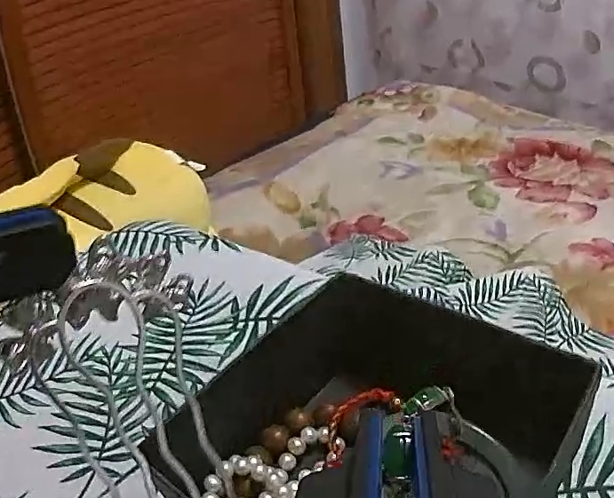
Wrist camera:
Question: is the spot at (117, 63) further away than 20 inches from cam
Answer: yes

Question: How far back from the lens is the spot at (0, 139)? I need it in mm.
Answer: About 829 millimetres.

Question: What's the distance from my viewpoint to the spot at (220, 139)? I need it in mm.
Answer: Looks like 1199 millimetres.

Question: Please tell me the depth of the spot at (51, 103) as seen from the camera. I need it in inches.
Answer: 33.6 inches.

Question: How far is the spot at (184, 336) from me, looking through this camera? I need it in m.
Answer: Looks like 0.325 metres.

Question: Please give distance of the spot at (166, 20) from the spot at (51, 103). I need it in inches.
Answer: Looks like 11.6 inches.

